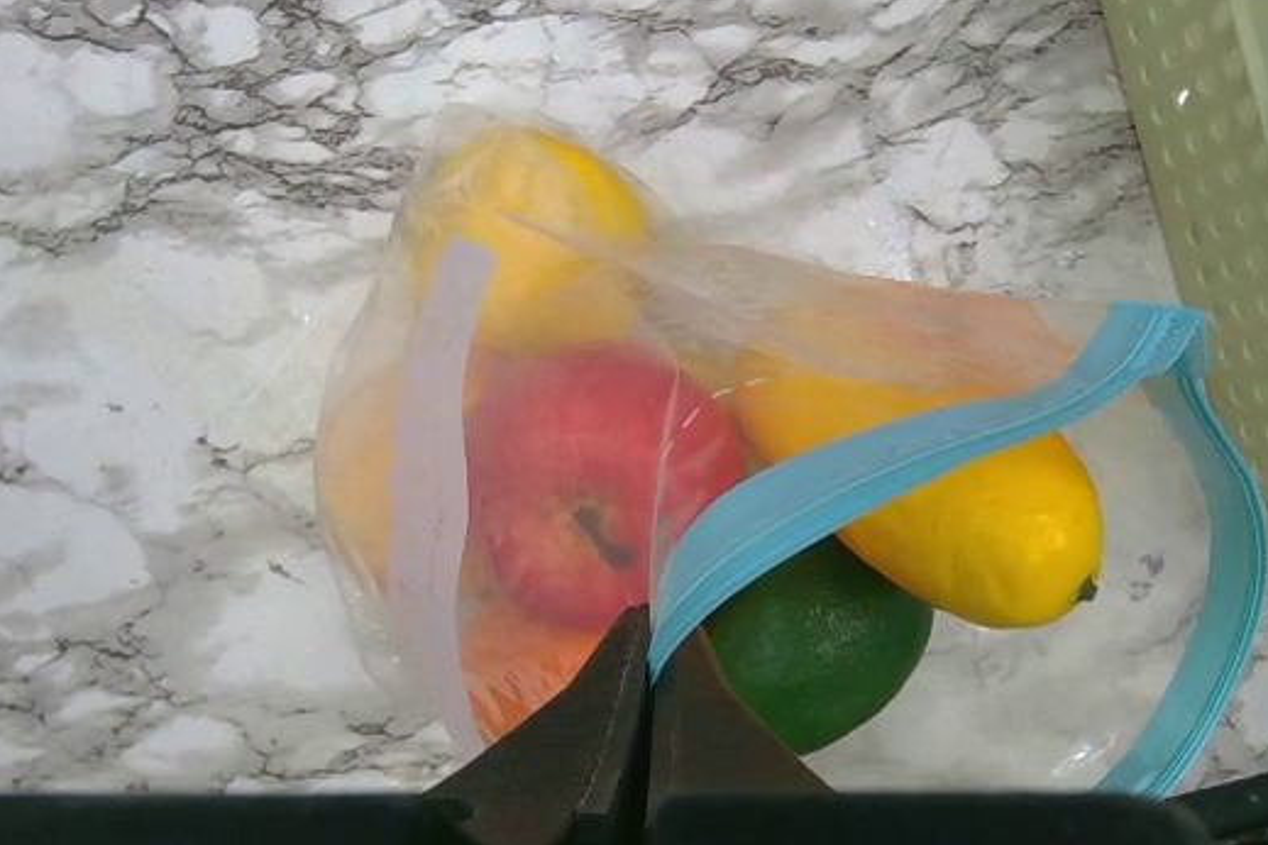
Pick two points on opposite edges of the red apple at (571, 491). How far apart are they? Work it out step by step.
Actual span ≈ 7.4 cm
Endpoints: (502, 582), (671, 364)
Apparent span = √((671 - 502)² + (582 - 364)²) = 276 px
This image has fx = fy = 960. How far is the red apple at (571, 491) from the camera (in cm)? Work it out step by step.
Depth = focal length · actual span / apparent span = 960 · 7.4 / 276 = 25.7 cm
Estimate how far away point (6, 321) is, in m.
0.34
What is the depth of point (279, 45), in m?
0.34
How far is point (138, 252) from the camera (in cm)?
34.4
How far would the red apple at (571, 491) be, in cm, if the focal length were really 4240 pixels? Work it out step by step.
Depth = focal length · actual span / apparent span = 4240 · 7.4 / 276 = 113.7 cm
